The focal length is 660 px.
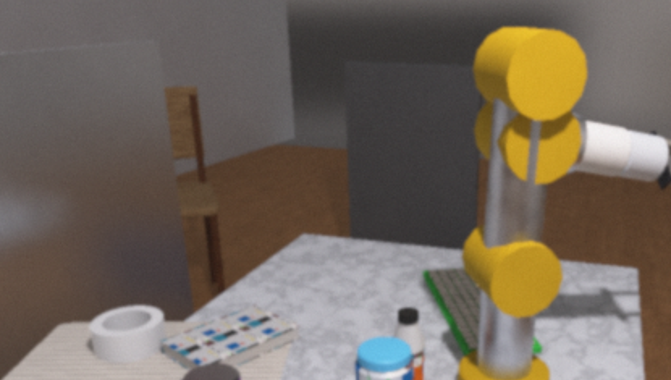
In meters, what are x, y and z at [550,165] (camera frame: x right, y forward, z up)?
(0.275, 0.823, 0.032)

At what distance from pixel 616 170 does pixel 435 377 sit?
40.9 cm

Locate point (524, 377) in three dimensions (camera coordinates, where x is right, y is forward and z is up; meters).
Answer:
(0.273, 0.907, -0.270)

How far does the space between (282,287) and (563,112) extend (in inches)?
29.27

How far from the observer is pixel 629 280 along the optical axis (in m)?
1.304

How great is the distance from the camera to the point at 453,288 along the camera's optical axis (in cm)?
126.5

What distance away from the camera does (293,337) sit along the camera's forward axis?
1.125m

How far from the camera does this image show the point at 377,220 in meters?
2.816

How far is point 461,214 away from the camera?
8.726ft

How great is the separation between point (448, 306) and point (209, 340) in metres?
0.426

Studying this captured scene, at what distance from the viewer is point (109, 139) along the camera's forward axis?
1560 mm

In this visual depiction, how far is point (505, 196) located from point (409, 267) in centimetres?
61.3

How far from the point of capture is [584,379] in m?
0.954

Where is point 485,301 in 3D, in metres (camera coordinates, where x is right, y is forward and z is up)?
(0.210, 0.893, -0.155)

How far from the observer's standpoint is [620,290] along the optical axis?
1.260m

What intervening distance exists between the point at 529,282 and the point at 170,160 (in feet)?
3.789

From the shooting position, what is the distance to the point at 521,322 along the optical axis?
87.7 cm
